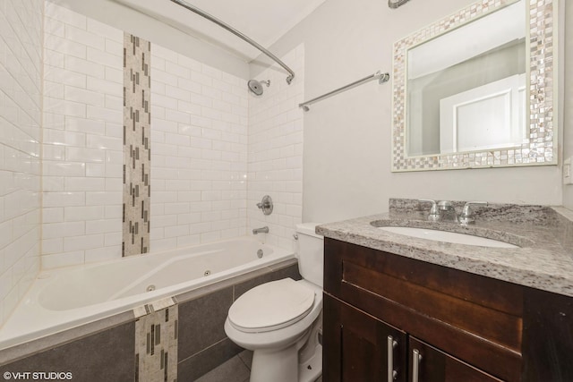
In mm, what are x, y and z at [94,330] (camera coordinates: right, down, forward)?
(-779, 566, 853)

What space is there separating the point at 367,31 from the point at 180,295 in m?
1.91

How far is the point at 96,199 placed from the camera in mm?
1509

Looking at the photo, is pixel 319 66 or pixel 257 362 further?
pixel 319 66

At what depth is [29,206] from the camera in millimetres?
1157

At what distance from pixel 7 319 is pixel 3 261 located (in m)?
0.24

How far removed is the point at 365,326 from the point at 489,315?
12.8 inches

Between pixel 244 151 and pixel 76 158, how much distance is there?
52.8 inches

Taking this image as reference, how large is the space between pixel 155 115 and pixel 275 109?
103cm

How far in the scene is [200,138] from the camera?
201 cm

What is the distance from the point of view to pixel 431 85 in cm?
109

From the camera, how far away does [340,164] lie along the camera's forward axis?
4.87 feet

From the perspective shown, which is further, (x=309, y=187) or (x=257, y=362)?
(x=309, y=187)

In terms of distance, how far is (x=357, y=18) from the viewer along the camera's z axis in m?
1.38

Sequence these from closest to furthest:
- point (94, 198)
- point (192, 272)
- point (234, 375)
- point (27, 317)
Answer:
1. point (27, 317)
2. point (234, 375)
3. point (94, 198)
4. point (192, 272)

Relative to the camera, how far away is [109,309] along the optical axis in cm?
93

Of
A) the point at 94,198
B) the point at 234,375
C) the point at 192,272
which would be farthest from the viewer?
the point at 192,272

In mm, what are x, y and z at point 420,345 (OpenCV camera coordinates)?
(346, 401, 544)

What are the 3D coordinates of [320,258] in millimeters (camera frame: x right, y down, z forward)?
(213, 431, 1332)

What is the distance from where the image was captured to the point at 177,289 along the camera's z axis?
1120 millimetres

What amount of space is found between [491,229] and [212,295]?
51.1 inches

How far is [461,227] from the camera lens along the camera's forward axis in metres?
0.81

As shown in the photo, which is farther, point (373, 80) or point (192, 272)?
point (192, 272)
